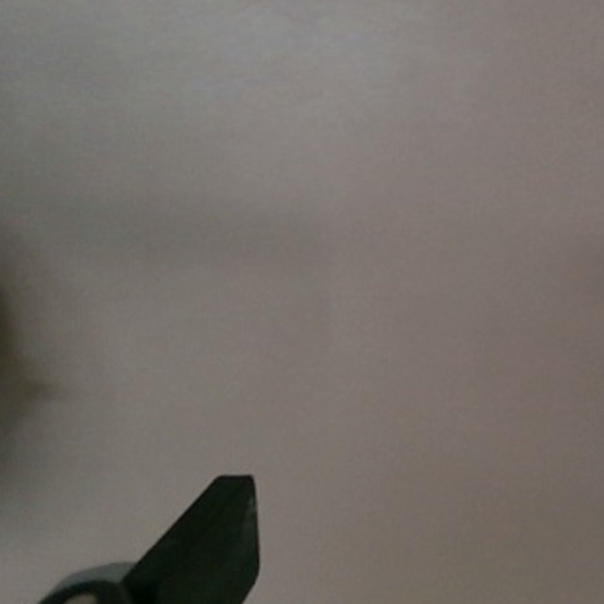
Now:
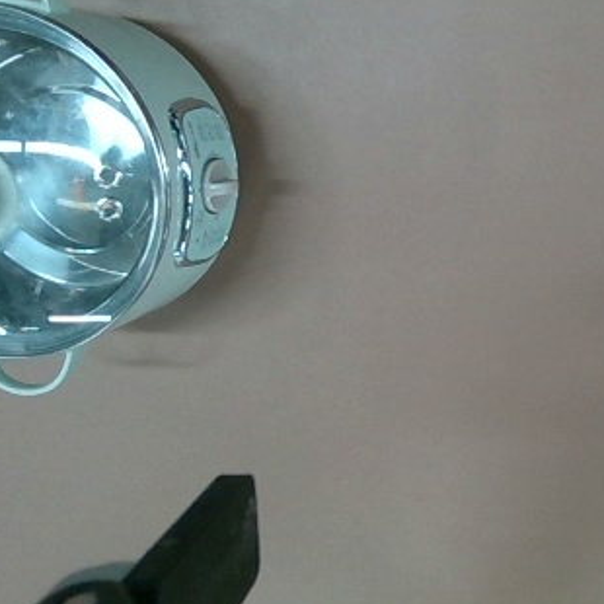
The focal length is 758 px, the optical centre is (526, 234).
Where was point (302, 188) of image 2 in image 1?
[69, 394]
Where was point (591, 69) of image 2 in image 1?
[462, 260]
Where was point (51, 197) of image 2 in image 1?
out of view
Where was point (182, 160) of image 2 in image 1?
out of view
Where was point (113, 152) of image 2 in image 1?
out of view
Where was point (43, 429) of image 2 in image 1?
out of view
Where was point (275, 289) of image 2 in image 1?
[39, 518]
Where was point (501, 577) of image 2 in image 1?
out of view
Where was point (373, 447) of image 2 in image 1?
out of view
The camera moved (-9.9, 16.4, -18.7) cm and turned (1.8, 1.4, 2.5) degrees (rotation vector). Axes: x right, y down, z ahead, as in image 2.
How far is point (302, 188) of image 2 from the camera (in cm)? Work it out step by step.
Match in image 1: (69, 394)
Lens distortion: small
With the camera's turn undone = (69, 394) rotated by (-1.8, -1.4, -2.5) degrees = (48, 442)
Disparity in x = 48 - 302 = -254 px
Pixels from centre = 48 - 526 = -478 px
Depth = (focal length × move right - pixels from centre × move ahead) / disparity = (758 × (-9.9) - (-478) × (-18.7)) / (-254) = (-7504.2 - 8938.6) / (-254) = -16442.8 / (-254) = 64.7 cm
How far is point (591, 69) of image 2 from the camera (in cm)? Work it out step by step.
Match in image 1: (462, 260)
Lens distortion: small
With the camera's turn undone = (462, 260) rotated by (-1.8, -1.4, -2.5) degrees = (445, 287)
Disparity in y = 287 - 69 = 218 px
Pixels from centre = 287 - 234 = 53 px
Depth = (focal length × move down - pixels from centre × move ahead) / disparity = (758 × 16.4 - 53 × (-18.7)) / 218 = (12431.2 - (-991.1)) / 218 = 13422.3 / 218 = 61.6 cm
